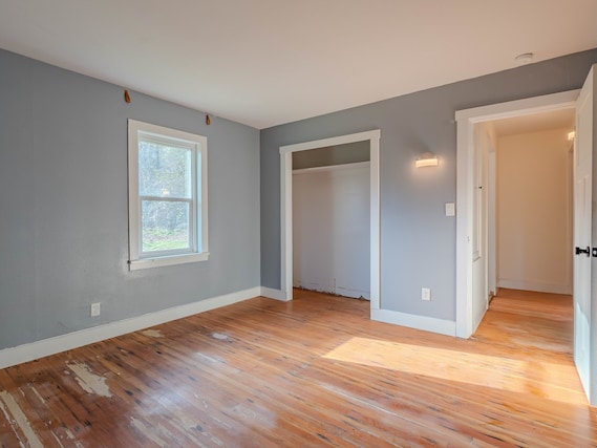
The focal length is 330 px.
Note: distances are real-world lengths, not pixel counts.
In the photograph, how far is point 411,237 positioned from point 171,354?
2650mm

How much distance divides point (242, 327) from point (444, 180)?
8.53 ft

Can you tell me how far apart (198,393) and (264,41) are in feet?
8.47

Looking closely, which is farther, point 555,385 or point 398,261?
point 398,261

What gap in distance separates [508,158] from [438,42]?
387 centimetres

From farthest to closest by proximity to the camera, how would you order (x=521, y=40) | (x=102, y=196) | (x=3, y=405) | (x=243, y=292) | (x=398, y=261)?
1. (x=243, y=292)
2. (x=398, y=261)
3. (x=102, y=196)
4. (x=521, y=40)
5. (x=3, y=405)

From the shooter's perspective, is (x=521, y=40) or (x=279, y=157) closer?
(x=521, y=40)

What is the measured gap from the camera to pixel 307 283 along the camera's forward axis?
17.9 feet

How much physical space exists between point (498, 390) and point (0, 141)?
4.11 metres

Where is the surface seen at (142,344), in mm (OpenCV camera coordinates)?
(-1478, 1137, 3055)

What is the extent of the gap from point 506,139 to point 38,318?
672 centimetres

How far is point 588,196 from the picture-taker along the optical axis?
7.26ft

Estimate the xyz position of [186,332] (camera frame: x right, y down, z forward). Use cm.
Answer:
(-118, 113, 340)

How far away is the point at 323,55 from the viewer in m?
2.72

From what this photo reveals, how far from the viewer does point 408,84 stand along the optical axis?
3.35 m

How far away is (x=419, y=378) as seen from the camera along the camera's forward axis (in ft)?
8.10

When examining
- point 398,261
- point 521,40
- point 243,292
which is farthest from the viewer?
point 243,292

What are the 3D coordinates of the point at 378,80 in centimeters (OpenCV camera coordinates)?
(76, -139, 323)

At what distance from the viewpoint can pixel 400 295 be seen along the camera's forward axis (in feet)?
12.2

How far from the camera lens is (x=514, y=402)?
2.16 m

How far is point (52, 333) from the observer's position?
9.21 ft

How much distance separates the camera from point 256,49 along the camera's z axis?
103 inches
